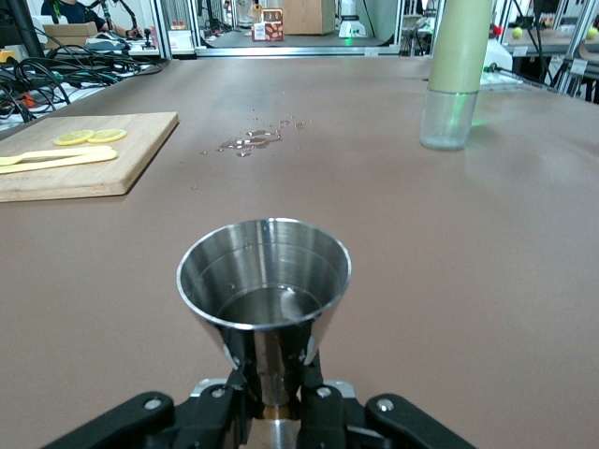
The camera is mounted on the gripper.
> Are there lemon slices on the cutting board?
Yes, there are yellow lemon slices on the wooden board.
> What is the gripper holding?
A shiny metal jigger.
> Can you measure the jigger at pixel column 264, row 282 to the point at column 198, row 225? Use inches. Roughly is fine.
10 inches
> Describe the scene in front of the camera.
A brown tabletop has a wooden board with yellow slices and light-coloured utensils on the left, a small spill of liquid near the middle, and a clear glass with a tall pale green object at the upper right. A shiny metal cup is in the foreground, right at the gripper. Behind the table are tangled black cables, metal frames and other workshop clutter.
